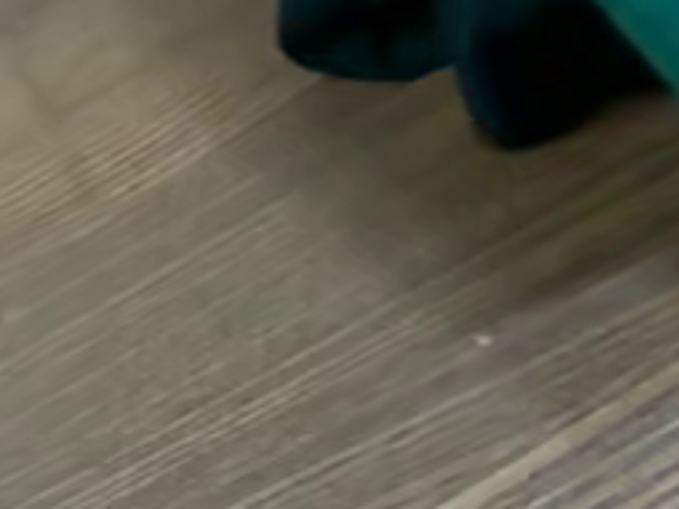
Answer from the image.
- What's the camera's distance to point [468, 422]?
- 22.9 cm
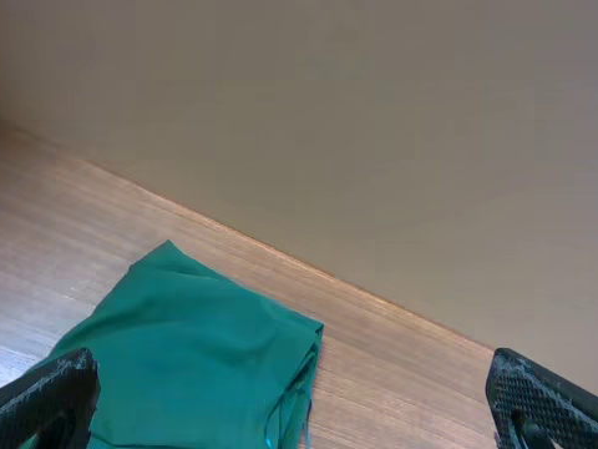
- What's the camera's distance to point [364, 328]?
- 57.1 cm
